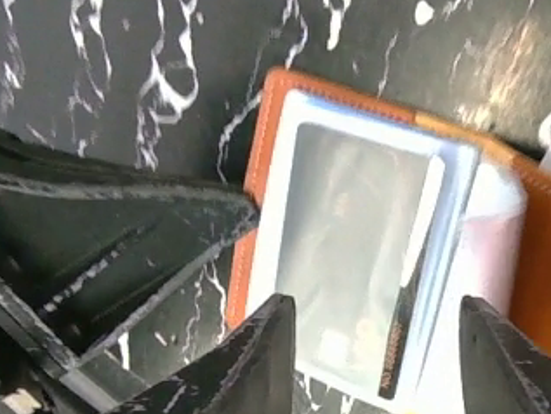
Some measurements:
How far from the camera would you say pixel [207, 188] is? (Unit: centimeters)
about 24.4 centimeters

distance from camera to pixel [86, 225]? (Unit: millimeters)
about 232 millimeters

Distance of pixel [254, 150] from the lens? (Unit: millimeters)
about 254 millimeters

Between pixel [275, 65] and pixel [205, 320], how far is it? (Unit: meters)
about 0.111 meters

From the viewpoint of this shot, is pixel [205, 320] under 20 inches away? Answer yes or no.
yes

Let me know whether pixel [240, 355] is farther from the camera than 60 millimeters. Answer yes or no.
yes

